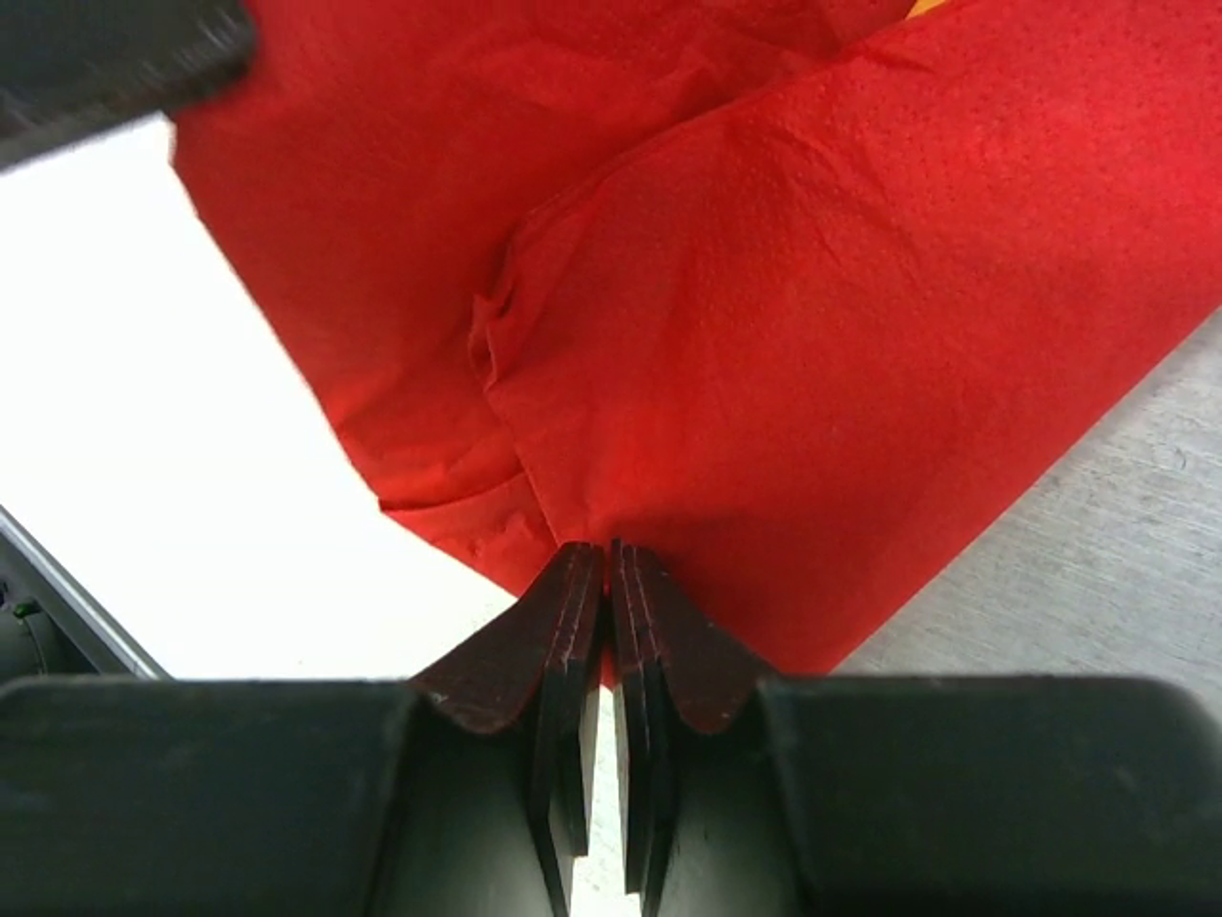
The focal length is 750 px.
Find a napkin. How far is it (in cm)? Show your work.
Location: (821, 325)
Edges: (279, 337), (1186, 337)
Size in pixels = 1186 - 279 = 907 px
True size ≈ 12.8 cm
Distance = focal length * true size / size in pixels = 750 * 12.8 / 907 = 10.6 cm
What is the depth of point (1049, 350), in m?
0.101
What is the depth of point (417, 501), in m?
0.151
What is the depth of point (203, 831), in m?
0.029
